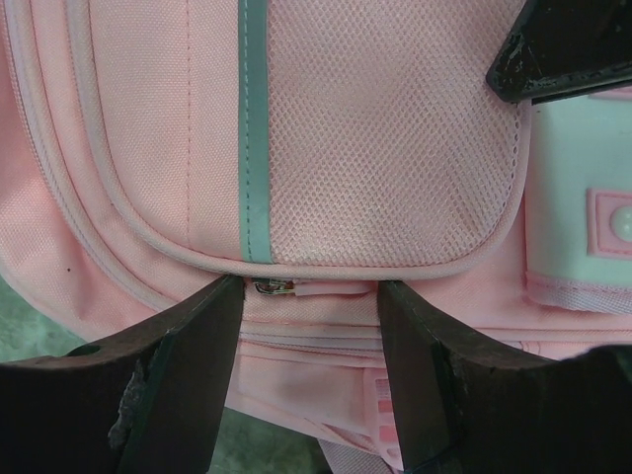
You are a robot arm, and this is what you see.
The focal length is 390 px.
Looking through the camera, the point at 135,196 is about 131 millimeters away.
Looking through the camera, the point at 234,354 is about 140 millimeters away.
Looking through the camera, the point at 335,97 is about 125 millimeters away.
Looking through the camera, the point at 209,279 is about 141 millimeters away.
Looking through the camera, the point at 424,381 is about 82 millimeters away.
